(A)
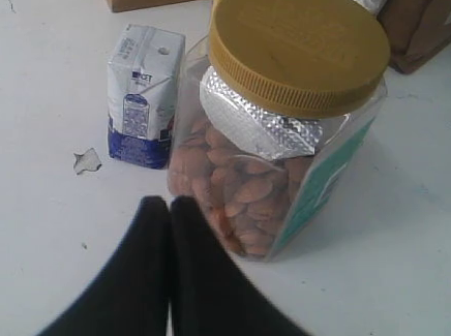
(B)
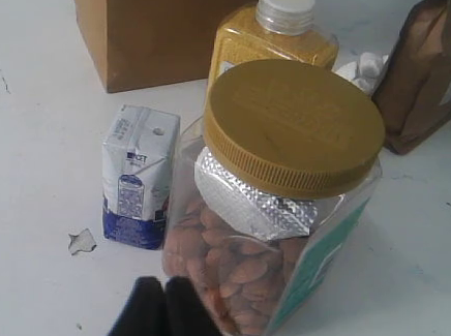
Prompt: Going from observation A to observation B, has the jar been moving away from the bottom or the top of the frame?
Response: the top

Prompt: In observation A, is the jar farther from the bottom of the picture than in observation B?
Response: yes

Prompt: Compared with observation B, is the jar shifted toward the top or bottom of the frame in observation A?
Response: top

